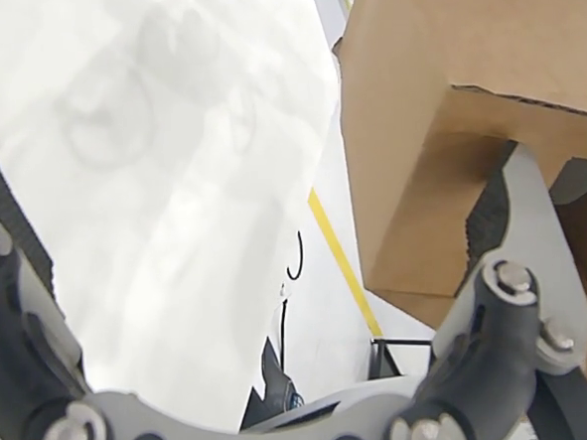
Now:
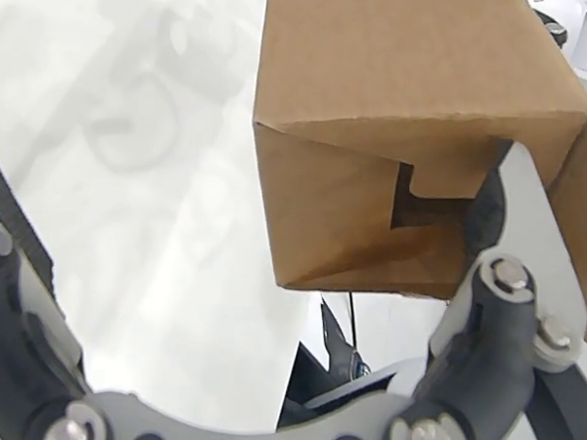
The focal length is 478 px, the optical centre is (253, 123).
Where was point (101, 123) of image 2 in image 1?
[86, 111]
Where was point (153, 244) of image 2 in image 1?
[124, 245]
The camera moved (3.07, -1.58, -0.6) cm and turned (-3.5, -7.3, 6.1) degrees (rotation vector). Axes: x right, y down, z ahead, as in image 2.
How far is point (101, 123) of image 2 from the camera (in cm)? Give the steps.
Same point in image 1: (86, 111)
Lens distortion: small
Corrected for the turn = (86, 111) rotated by (3.5, 7.3, -6.1) degrees = (150, 97)
Shift in x = 150 - 101 = 49 px
Pixels from centre = 150 - 253 = -103 px
Depth = (focal length * move right - pixels from centre * move ahead) / shift = (478 * 3.07 - (-103) * (-0.6)) / 49 = (1467.46 - 61.8) / 49 = 1405.66 / 49 = 28.7 cm
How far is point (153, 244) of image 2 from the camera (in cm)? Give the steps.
Same point in image 1: (124, 245)
Lens distortion: small
Corrected for the turn = (124, 245) rotated by (3.5, 7.3, -6.1) degrees = (200, 221)
Shift in x = 200 - 153 = 47 px
Pixels from centre = 200 - 253 = -53 px
Depth = (focal length * move right - pixels from centre * move ahead) / shift = (478 * 3.07 - (-53) * (-0.6)) / 47 = (1467.46 - 31.8) / 47 = 1435.66 / 47 = 30.5 cm
